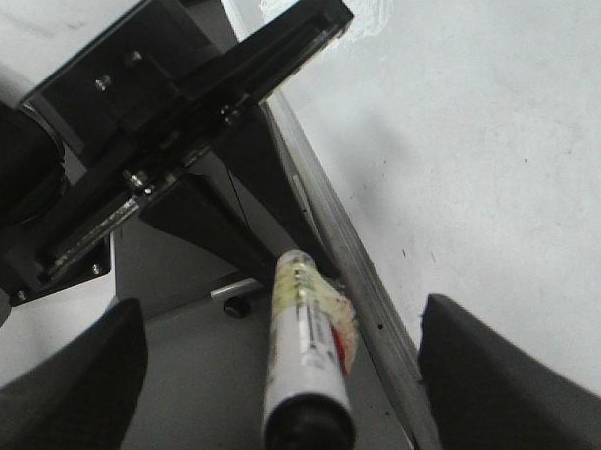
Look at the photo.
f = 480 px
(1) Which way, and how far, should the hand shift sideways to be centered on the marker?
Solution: right 0.1 inches
